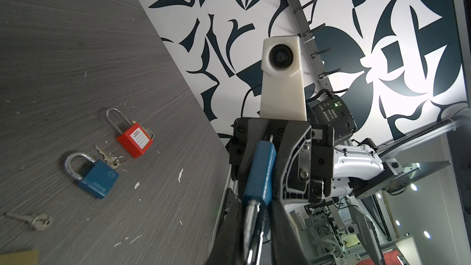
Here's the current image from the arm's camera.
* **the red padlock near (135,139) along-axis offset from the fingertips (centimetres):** 19.6
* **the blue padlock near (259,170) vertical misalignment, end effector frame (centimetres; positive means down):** -2.0
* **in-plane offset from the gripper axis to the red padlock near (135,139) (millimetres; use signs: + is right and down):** [-202, 95]
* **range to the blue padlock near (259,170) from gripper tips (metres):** 0.022
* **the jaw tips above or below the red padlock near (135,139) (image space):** below
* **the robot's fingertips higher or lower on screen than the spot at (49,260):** higher
